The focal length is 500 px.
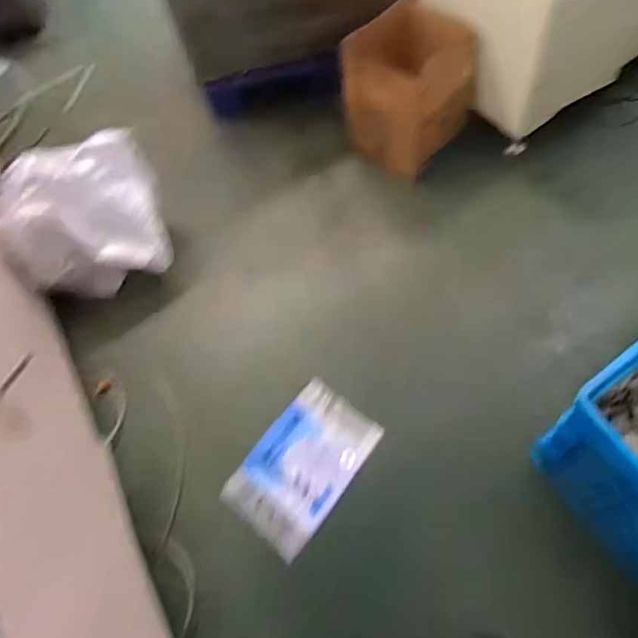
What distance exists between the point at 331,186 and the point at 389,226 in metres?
0.295

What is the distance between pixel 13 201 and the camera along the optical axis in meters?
1.650

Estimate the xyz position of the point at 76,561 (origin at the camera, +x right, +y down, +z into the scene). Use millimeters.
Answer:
(-447, 449, 1055)

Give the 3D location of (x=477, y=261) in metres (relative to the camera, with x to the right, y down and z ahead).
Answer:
(0.654, -0.237, 1.989)

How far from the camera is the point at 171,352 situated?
176.1cm

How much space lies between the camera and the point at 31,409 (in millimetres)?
1202

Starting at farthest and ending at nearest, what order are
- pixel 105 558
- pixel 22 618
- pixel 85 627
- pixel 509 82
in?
1. pixel 509 82
2. pixel 105 558
3. pixel 85 627
4. pixel 22 618

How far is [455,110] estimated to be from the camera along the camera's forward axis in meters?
1.722

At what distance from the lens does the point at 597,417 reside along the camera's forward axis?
951mm

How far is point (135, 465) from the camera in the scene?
5.029ft

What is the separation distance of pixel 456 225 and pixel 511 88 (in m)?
0.551

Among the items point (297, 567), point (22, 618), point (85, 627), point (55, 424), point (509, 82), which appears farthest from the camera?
point (509, 82)

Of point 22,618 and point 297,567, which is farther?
point 297,567

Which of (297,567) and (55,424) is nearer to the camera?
(55,424)

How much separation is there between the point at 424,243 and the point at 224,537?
1.249m

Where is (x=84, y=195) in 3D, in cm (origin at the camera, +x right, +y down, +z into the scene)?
(-72.3, -39.3, 164.7)

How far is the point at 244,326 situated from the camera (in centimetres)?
176.3

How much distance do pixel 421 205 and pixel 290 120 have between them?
3.839ft

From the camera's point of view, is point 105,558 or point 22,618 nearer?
point 22,618

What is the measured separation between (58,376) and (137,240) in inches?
20.93

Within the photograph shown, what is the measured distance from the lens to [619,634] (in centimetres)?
121.9

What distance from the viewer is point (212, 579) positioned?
1.379 metres

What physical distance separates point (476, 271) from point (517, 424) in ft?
2.045
